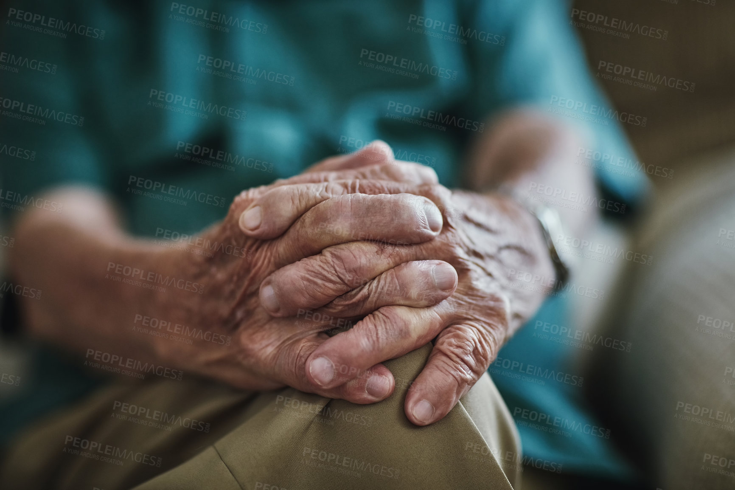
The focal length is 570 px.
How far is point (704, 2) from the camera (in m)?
0.393
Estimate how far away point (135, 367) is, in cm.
28.0
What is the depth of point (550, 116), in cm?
36.5
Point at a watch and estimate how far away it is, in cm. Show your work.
Position in the image: (546, 229)
Endpoints: (513, 187), (568, 281)
Apparent size = √((568 - 513)² + (281 - 187)²) = 109 px
Actual size ≈ 5.5 cm
Depth = focal length × actual size / apparent size = 570 × 5.5 / 109 = 28.8 cm
